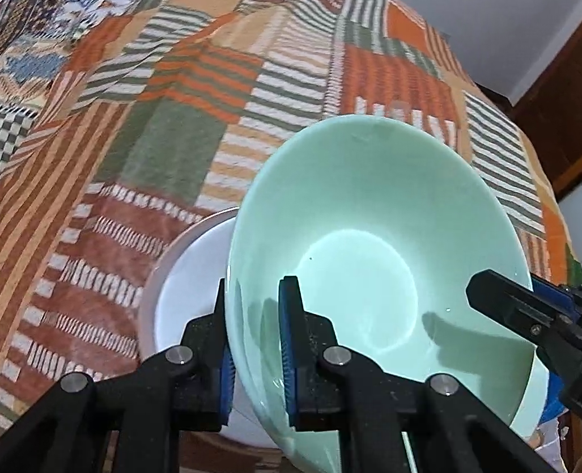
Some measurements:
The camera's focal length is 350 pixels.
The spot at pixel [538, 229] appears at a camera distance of 378 millimetres.
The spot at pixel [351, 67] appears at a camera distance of 410 millimetres.
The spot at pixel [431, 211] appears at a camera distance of 158 millimetres.
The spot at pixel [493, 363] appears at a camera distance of 136 millimetres.
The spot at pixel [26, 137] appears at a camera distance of 362 millimetres.
